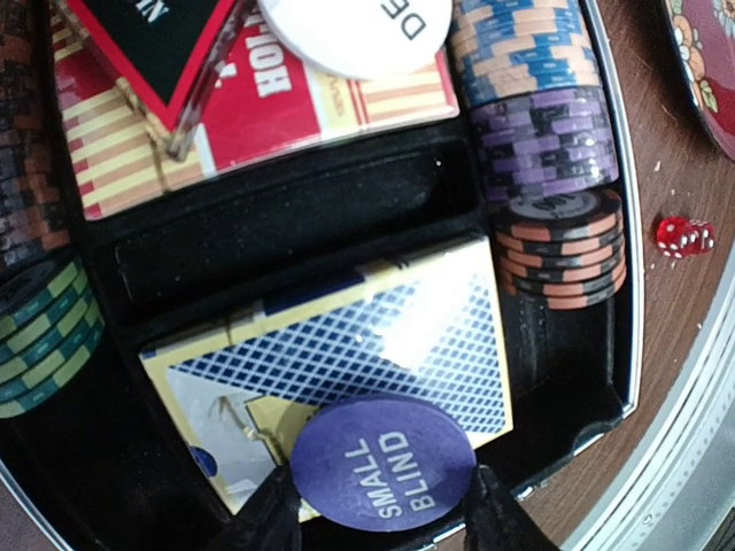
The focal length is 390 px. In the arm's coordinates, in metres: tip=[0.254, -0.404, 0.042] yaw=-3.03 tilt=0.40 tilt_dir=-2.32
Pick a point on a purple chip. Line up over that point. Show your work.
Purple chip: pixel (384, 464)
Where the gripper would land: (381, 487)
Error right in the picture ≈ -0.002 m
Error up in the picture ≈ 0.011 m
Picture right, in the arm's axes = (cos(yaw), sin(yaw)) = (cos(-3.03), sin(-3.03)) = (-0.994, -0.111)
Picture up, in the arm's axes = (-sin(yaw), cos(yaw)) = (0.111, -0.994)
Move = error right × picture right + error up × picture up = -0.002 × (-0.994, -0.111) + 0.011 × (0.111, -0.994) = (0.003, -0.011) m
Goal = tip + move = (0.254, -0.404) + (0.003, -0.011) = (0.257, -0.415) m
Length of the move = √(0.003² + (-0.011)²) = 0.011 m
Already lined up (within 0.02 m)? 0.011 < 0.02, so yes
